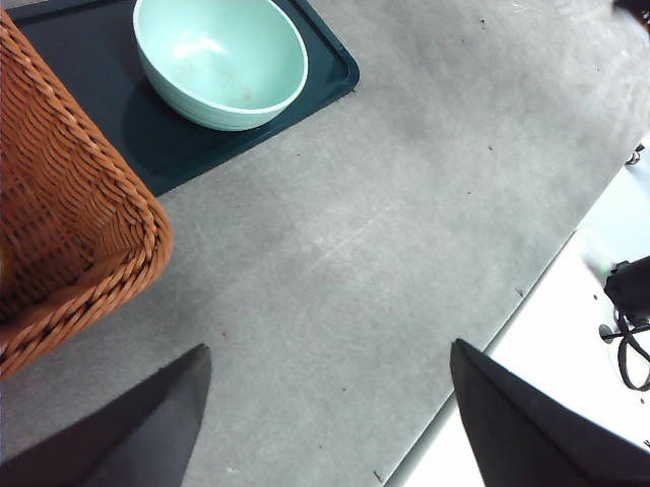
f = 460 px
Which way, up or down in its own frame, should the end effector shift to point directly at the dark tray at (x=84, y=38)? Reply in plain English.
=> In the end effector's frame, pointing straight at the dark tray at (x=84, y=38) requires the gripper to move up.
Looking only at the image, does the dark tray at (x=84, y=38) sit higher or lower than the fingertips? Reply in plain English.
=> In the image, the dark tray at (x=84, y=38) appears higher than the fingertips.
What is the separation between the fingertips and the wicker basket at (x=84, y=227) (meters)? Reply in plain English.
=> The distance separating the wicker basket at (x=84, y=227) from the fingertips is 0.214 meters.
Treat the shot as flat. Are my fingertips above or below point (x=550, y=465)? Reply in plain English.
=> The fingertips appear above point (x=550, y=465) in the shot.
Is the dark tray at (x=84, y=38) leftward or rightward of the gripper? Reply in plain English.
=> To grasp the dark tray at (x=84, y=38), the jaws have to slide left.
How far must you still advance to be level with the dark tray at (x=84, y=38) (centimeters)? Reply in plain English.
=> The forward distance from the fingertips along the approach axis to the dark tray at (x=84, y=38) is 26.4 centimeters.
